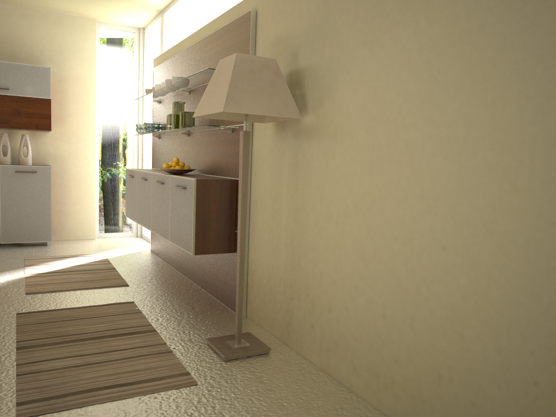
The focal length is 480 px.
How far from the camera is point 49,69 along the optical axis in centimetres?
596

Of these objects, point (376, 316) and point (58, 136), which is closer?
point (376, 316)

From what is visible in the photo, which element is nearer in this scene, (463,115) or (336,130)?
(463,115)

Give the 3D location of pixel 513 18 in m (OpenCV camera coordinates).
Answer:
(0.82, -0.66, 1.68)

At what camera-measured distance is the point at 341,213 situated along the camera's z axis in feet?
8.47

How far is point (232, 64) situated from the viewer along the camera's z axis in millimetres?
2700

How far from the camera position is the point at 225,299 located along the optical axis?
392 centimetres

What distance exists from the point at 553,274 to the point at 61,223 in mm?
6261

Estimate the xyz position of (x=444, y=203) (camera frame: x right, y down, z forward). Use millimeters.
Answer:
(681, -19, 1963)

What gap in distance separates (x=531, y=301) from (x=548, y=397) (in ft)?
1.03

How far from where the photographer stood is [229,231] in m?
3.70

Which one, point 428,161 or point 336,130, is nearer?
point 428,161

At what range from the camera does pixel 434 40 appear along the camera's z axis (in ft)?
6.56

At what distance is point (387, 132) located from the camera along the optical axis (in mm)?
2261

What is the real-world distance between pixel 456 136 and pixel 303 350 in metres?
1.65

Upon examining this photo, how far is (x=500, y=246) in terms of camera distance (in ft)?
5.71

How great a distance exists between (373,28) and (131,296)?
2934mm

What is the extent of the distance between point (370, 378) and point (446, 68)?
58.8 inches

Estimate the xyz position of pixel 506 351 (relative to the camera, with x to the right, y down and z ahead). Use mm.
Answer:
(818, 511, 1725)

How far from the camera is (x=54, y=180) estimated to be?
6430 millimetres

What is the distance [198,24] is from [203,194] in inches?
87.4

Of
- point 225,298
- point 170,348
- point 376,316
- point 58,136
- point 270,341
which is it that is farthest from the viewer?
point 58,136

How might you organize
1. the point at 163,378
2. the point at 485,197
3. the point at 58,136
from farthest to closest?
1. the point at 58,136
2. the point at 163,378
3. the point at 485,197
